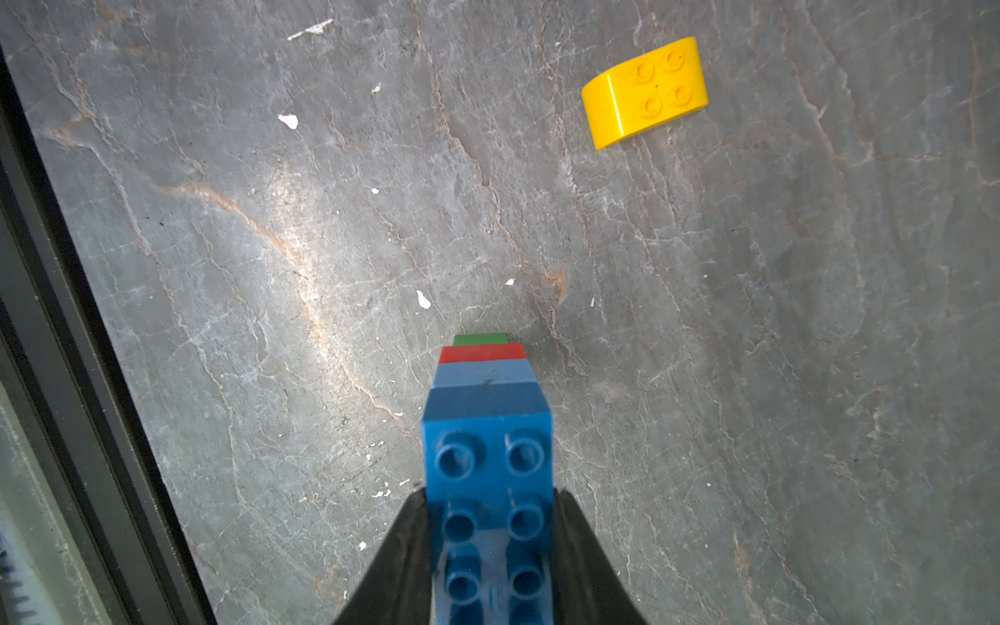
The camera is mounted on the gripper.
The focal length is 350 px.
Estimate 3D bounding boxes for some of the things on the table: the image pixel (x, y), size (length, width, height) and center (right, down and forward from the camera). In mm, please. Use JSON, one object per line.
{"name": "yellow toy brick", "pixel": [666, 83], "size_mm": [60, 33, 21], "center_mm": [76, -108, 190]}

